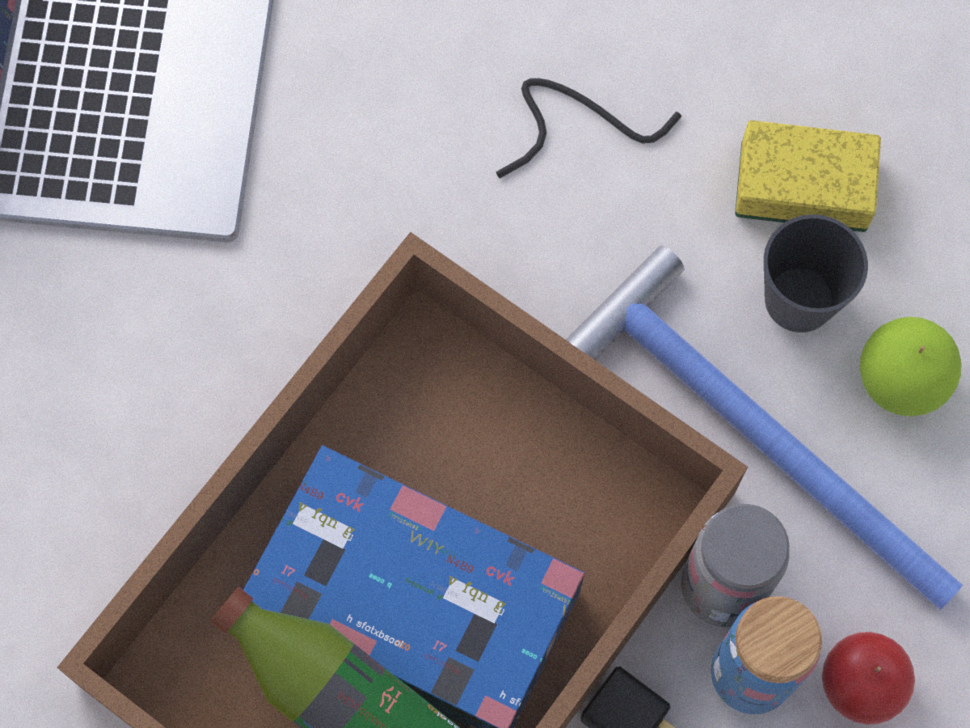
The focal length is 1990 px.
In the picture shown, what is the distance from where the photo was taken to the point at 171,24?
1.59 metres

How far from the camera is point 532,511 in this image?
4.837ft

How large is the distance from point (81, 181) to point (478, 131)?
0.31m

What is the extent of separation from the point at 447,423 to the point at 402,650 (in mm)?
197

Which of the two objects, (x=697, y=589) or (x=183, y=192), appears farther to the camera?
(x=183, y=192)

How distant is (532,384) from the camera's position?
4.938 feet

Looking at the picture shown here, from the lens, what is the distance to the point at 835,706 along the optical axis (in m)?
1.40

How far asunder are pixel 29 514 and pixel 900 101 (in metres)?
0.75

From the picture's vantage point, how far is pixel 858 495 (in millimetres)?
1459

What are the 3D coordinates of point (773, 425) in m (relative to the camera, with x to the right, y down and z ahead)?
(0.213, 0.045, 1.474)

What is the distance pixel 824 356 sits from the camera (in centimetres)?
151.6

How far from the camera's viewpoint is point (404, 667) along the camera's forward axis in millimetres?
1371

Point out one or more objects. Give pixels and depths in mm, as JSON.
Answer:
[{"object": "sponge", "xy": [807, 174], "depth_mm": 1522}, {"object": "cup", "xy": [811, 271], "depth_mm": 1533}]

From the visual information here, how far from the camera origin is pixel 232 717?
56.14 inches

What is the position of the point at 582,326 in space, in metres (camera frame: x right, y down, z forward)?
(0.073, -0.028, 1.500)

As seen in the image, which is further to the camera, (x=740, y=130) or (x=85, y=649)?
(x=740, y=130)

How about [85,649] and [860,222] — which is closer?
[85,649]

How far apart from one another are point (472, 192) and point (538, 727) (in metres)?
0.43
